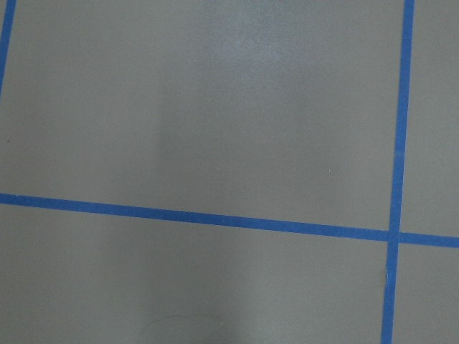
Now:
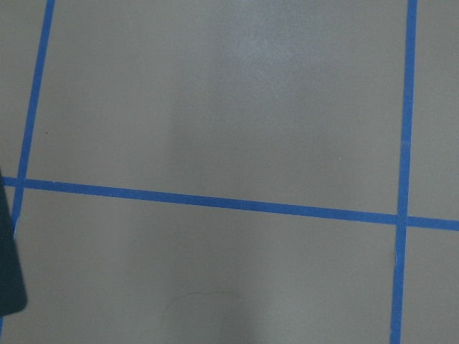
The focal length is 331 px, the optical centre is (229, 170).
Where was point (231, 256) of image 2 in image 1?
[212, 276]
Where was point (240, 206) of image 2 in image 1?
[222, 221]
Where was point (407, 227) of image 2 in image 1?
[399, 244]
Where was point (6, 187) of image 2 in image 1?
out of view
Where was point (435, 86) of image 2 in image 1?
[431, 93]
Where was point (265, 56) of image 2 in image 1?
[249, 57]
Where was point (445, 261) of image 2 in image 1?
[437, 280]
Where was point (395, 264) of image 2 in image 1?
[386, 283]
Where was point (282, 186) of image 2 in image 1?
[267, 200]
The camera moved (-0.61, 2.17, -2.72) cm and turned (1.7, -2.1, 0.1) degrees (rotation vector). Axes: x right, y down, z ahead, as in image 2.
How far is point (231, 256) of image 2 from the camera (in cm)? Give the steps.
Match in image 1: (212, 276)
Lens distortion: small
With the camera's turn undone = (212, 276) rotated by (-1.7, 2.1, -0.1) degrees = (224, 287)
Shift in y = 287 − 256 = 31 px
Pixels from centre = 287 − 170 = 117 px
Depth = (focal length × move down − pixels from centre × move ahead) / shift = (331 × 2.17 − 117 × (-2.72)) / 31 = (718.27 − (-318.24)) / 31 = 1036.51 / 31 = 33.4 cm
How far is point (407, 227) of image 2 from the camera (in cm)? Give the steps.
Match in image 1: (399, 244)
Lens distortion: small
With the camera's turn undone = (399, 244) rotated by (-1.7, 2.1, -0.1) degrees = (416, 256)
Shift in y = 256 − 227 = 29 px
Pixels from centre = 256 − 170 = 86 px
Depth = (focal length × move down − pixels from centre × move ahead) / shift = (331 × 2.17 − 86 × (-2.72)) / 29 = (718.27 − (-233.92)) / 29 = 952.19 / 29 = 32.8 cm
